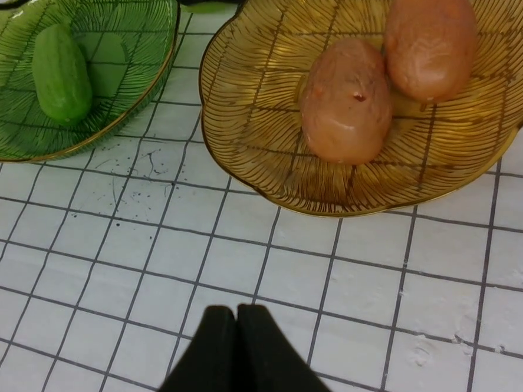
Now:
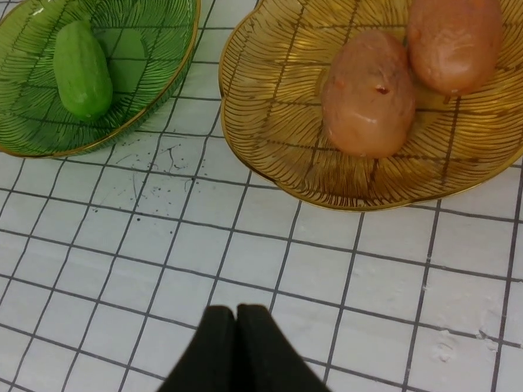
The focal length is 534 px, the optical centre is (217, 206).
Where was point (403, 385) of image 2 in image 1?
[380, 390]
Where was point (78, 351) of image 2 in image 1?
[56, 358]
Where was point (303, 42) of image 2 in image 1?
[283, 48]
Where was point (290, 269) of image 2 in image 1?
[269, 274]
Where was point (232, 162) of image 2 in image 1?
[212, 168]
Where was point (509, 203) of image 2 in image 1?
[483, 209]
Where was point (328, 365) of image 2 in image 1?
hidden
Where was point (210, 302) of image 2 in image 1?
[190, 307]
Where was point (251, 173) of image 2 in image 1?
[231, 179]
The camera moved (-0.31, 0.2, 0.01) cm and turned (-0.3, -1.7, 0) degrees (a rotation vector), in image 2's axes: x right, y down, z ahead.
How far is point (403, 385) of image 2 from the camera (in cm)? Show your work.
Match in image 1: (380, 390)
Lens distortion: small
With the camera's turn undone = (380, 390) rotated by (0.3, 1.7, 0) degrees = (397, 389)
Shift in x = 397 - 403 = -6 px, too small to triangulate
Estimated depth: about 33.1 cm
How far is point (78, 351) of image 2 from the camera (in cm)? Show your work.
Match in image 1: (56, 358)
Lens distortion: small
With the camera's turn undone = (56, 358) rotated by (0.3, 1.7, 0) degrees = (73, 354)
Shift in x = 73 - 78 = -5 px, too small to triangulate
Estimated depth: about 42.5 cm
